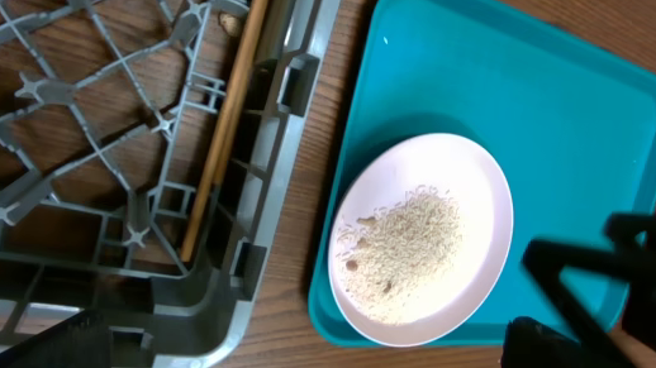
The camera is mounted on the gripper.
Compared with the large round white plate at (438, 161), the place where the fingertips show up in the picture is lower.
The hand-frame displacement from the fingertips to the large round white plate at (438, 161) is 11.0 cm to the right, 6.1 cm down and 25.1 cm forward.
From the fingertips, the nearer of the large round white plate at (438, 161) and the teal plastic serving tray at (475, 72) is the large round white plate.
